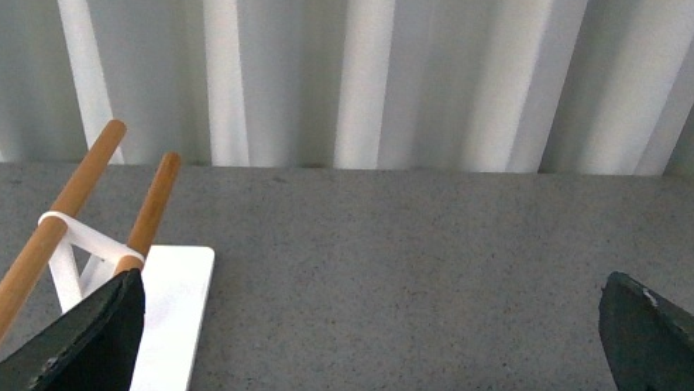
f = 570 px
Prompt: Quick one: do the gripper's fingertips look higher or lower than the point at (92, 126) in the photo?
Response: lower

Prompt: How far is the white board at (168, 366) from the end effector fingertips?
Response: 34.3 cm

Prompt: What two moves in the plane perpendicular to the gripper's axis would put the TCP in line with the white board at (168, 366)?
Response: left: 11.4 cm, then down: 25.0 cm

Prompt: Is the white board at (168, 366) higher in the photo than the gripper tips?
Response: no

